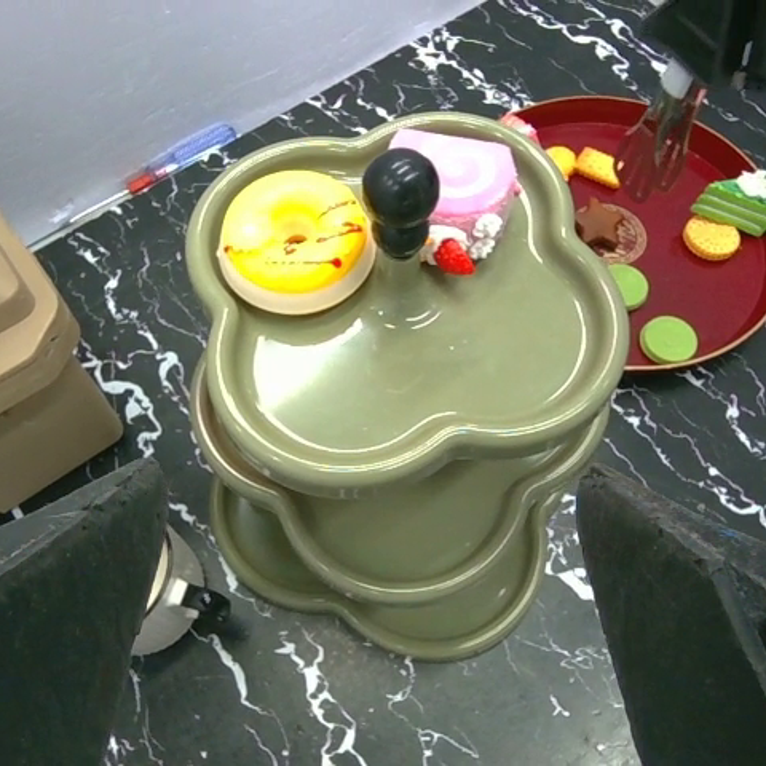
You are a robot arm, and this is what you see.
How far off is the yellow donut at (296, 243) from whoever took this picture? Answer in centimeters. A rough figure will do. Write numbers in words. Twenty-nine centimetres.
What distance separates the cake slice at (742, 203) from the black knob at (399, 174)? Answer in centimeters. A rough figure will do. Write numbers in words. Forty-seven centimetres.
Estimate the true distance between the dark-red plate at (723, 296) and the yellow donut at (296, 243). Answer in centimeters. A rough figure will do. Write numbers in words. Forty-five centimetres.
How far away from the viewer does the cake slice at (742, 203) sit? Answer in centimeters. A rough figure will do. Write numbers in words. Fifty-nine centimetres.
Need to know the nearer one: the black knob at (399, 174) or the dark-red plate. The black knob.
